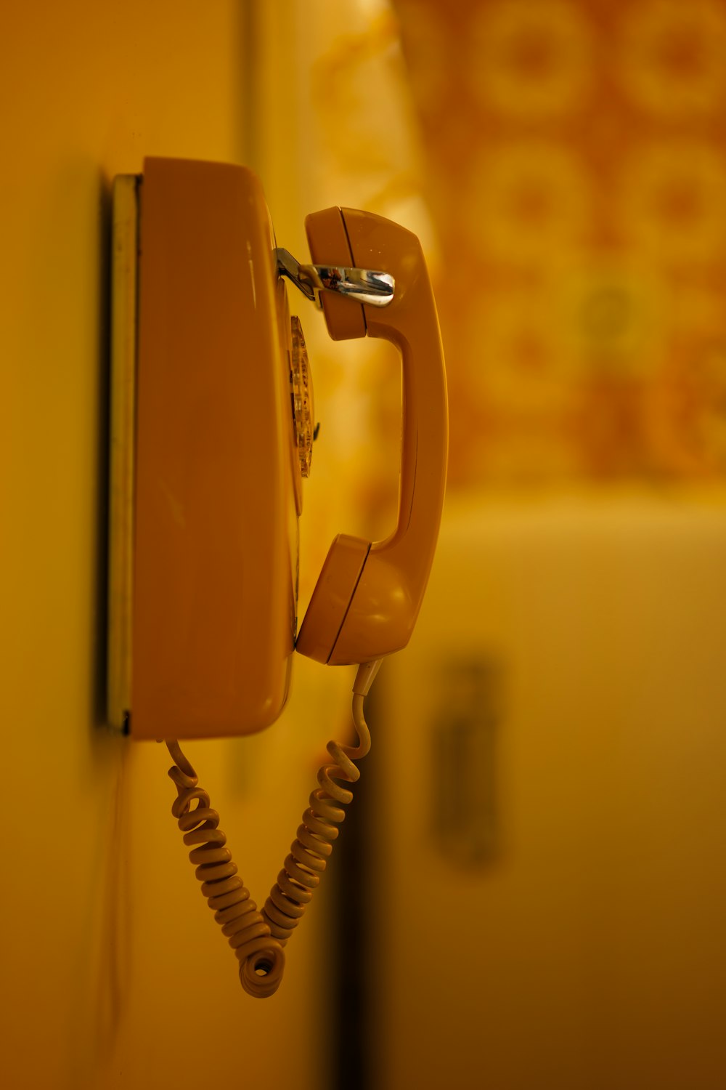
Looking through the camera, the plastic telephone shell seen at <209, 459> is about 0.465m away.
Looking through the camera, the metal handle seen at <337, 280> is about 0.545m away.
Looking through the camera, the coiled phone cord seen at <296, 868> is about 0.555m away.
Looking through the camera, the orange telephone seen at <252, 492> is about 0.473m away.
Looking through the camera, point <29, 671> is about 0.437m away.
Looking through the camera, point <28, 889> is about 0.439m away.
